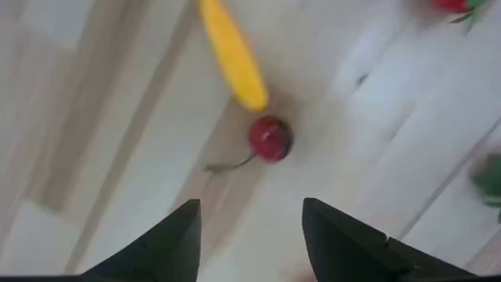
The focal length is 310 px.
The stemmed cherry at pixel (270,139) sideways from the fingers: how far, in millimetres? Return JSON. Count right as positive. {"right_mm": 13}
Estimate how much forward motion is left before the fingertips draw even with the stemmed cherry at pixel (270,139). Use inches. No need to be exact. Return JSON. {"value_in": 2}
